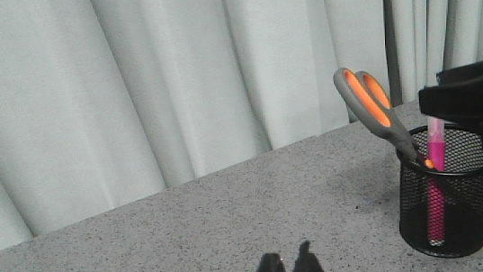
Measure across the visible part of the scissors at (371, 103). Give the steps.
True span ≈ 10.2 cm
Endpoints: (343, 67), (415, 160)
Span in the image = √((415 - 343)² + (160 - 67)²) = 118 px
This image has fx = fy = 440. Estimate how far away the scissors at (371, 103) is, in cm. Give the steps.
Depth = focal length × true span / span in the image = 440 × 10.2 / 118 = 38.0 cm
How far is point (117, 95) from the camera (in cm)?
48.5
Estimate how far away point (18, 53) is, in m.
0.440
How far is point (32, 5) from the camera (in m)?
0.402
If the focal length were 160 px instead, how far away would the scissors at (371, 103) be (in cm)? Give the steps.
Depth = focal length × true span / span in the image = 160 × 10.2 / 118 = 13.8 cm
